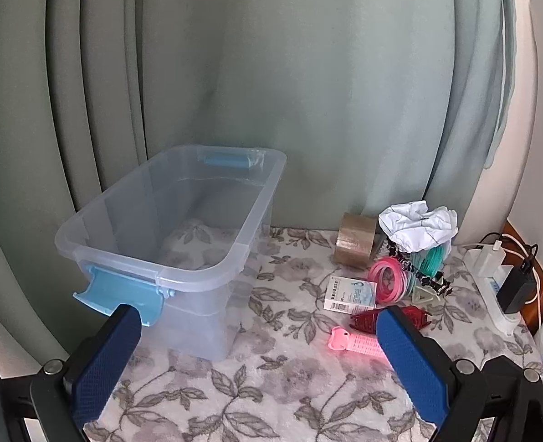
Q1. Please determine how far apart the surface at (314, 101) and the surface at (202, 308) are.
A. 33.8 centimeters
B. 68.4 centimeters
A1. A.

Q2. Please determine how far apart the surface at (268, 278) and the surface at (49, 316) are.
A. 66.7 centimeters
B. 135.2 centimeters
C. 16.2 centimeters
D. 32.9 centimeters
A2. D.

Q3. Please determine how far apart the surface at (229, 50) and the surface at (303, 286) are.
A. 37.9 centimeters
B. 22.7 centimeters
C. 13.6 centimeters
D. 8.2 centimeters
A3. A.

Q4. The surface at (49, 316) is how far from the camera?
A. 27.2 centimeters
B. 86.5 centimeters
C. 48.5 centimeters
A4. A.

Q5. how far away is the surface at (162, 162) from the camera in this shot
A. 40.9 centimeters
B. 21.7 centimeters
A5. A.

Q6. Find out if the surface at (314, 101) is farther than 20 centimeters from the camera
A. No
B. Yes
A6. B.

